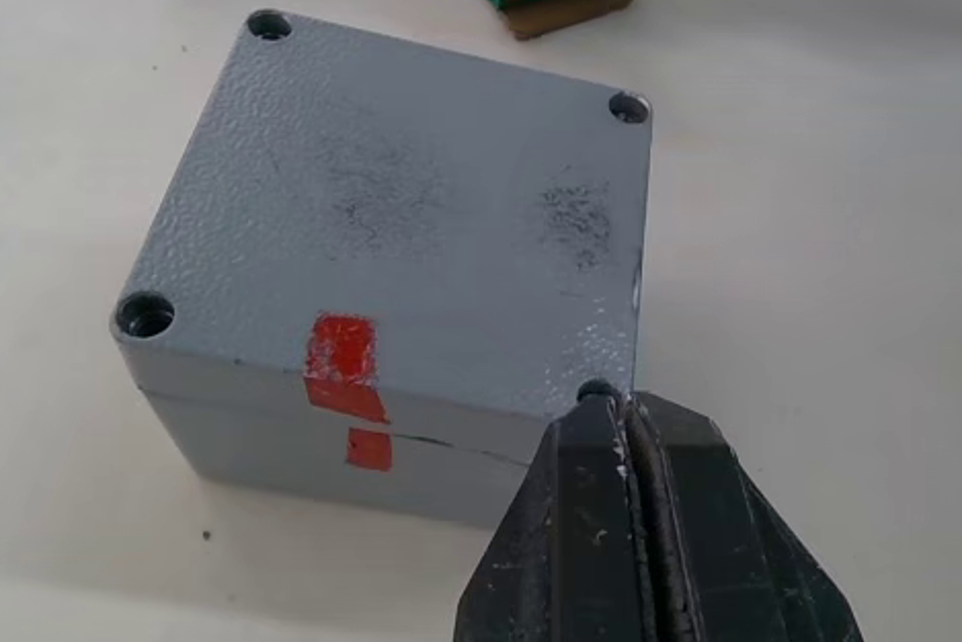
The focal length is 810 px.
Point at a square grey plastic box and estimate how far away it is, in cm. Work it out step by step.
Position in the image: (384, 277)
Opposite edges: (153, 223), (635, 333)
Size in the image = √((635 - 153)² + (333 - 223)²) = 494 px
Physical size ≈ 7.4 cm
Depth = focal length · physical size / size in the image = 810 · 7.4 / 494 = 12.1 cm
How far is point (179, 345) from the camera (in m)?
0.11
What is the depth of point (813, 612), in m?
0.07
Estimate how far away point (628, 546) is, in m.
0.07
